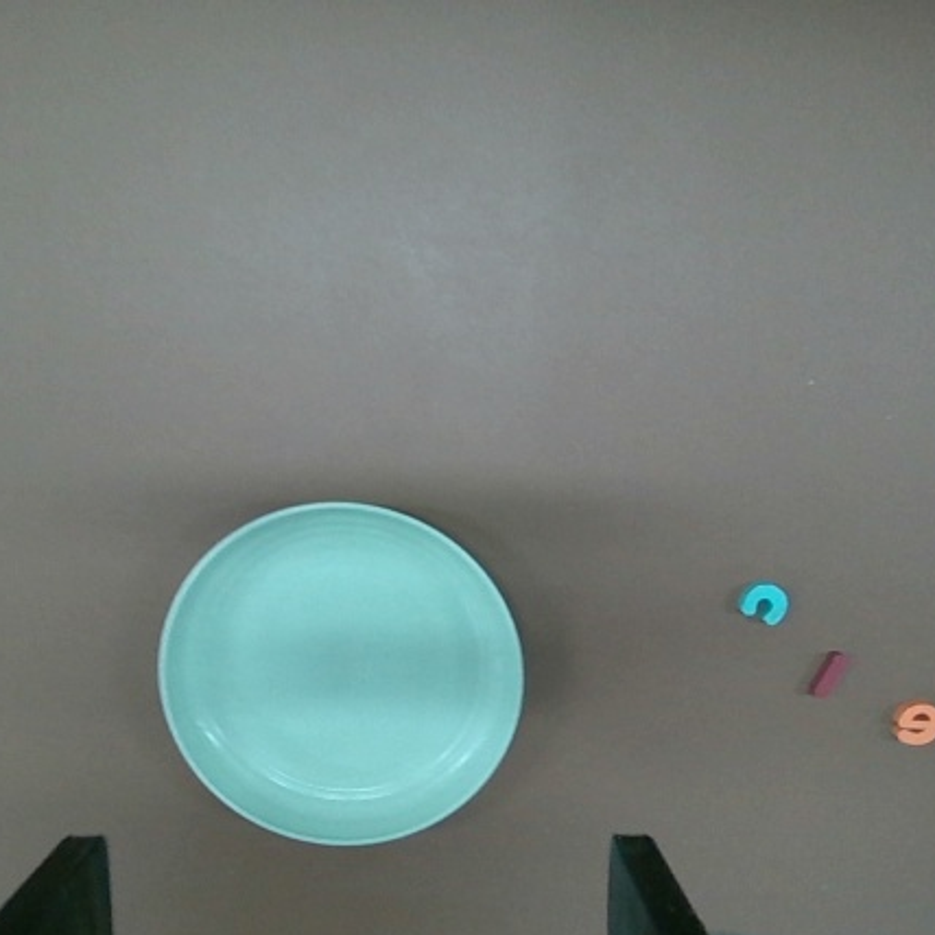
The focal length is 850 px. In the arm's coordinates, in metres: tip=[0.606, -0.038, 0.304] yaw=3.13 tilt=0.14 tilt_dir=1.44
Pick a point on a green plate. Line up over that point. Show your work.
Green plate: at (339, 671)
Going straight down, the gripper lands at: (404, 527)
Gap right in the image ≈ -0.039 m
Gap up in the image ≈ -0.087 m
Image right, in the arm's axes = (cos(yaw), sin(yaw)) = (cos(3.13), sin(3.13)) = (-1.000, 0.012)
Image up, in the arm's axes = (-sin(yaw), cos(yaw)) = (-0.012, -1.000)
Move = gap right × image right + gap up × image up = -0.039 × (-1.000, 0.012) + (-0.087) × (-0.012, -1.000) = (0.040, 0.087) m
New position = tip + move = (0.606, -0.038) + (0.040, 0.087) = (0.646, 0.049) m
Length of the move = √(0.040² + 0.087²) = 0.096 m
Lined up already (within 0.02 m)? 0.096 ≥ 0.02, so no
